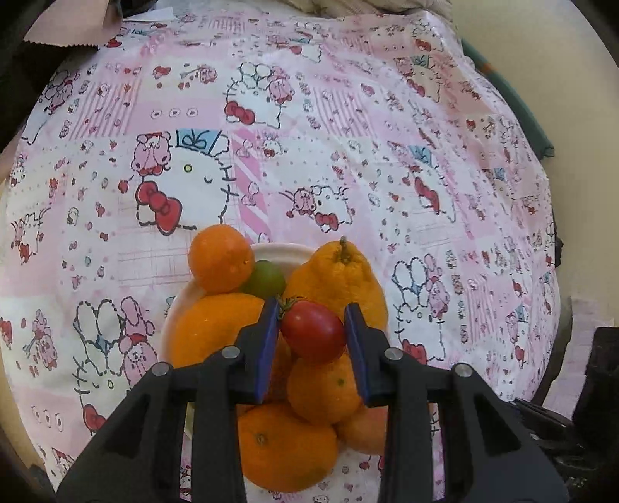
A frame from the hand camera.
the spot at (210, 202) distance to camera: 7.9 inches
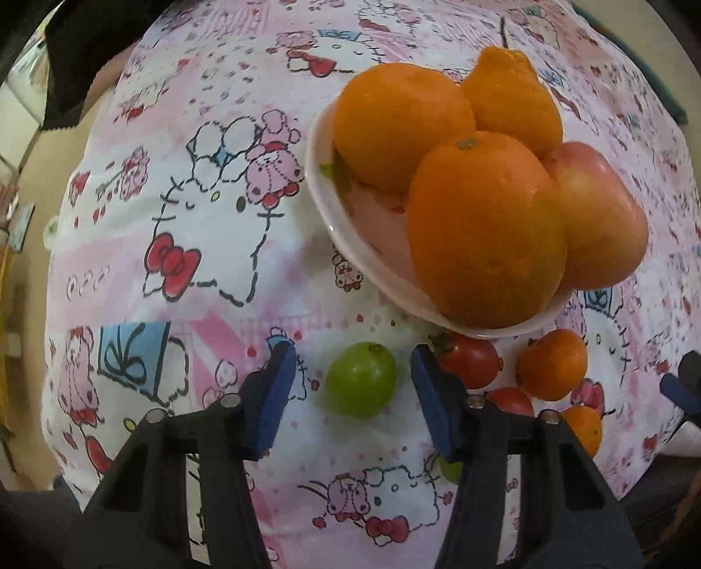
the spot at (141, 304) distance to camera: 4.3 inches
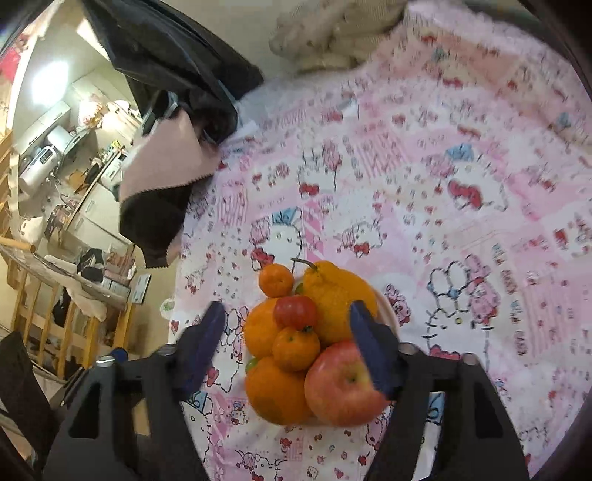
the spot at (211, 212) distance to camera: 20.2 inches
